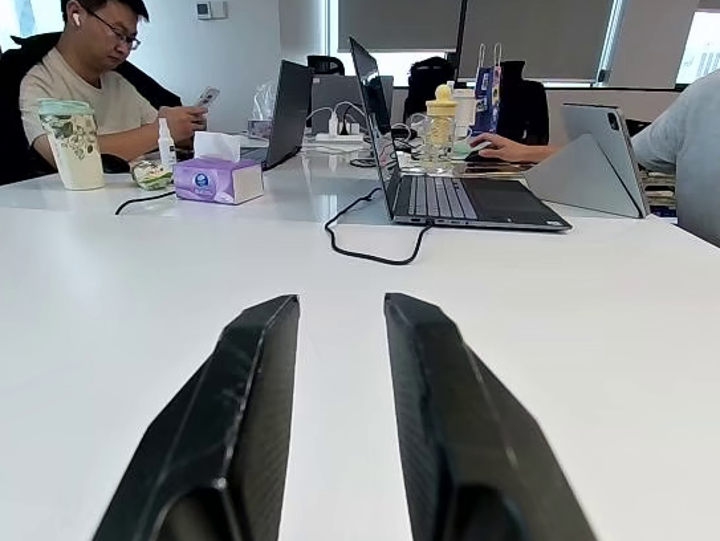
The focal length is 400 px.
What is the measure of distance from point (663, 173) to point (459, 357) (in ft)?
3.42

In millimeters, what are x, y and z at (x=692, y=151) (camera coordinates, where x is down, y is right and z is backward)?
(-221, 621, -776)

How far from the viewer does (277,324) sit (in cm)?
8.0

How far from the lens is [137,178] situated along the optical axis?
74.3cm

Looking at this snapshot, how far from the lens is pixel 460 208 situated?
0.62 meters

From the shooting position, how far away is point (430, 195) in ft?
2.30

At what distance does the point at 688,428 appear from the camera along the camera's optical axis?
0.24 meters

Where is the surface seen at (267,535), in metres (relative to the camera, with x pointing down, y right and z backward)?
(0.043, -0.015, -0.064)

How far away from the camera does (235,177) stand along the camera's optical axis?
0.66 metres

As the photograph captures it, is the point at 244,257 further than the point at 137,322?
Yes

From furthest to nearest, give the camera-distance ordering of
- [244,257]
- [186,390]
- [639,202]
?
1. [639,202]
2. [244,257]
3. [186,390]

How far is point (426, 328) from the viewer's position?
0.07 meters

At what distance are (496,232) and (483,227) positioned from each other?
2.4 centimetres

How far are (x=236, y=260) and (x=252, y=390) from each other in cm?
41.5

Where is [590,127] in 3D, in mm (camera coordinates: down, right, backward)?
(-243, 393, -707)

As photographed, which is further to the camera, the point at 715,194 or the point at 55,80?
the point at 55,80

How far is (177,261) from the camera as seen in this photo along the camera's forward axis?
1.475ft

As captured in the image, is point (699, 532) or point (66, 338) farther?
point (66, 338)

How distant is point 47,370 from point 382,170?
474 millimetres

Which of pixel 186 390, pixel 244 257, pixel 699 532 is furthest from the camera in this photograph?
pixel 244 257

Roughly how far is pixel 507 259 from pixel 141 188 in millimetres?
661

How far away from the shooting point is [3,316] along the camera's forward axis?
33.8 cm

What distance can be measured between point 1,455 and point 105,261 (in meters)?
0.28
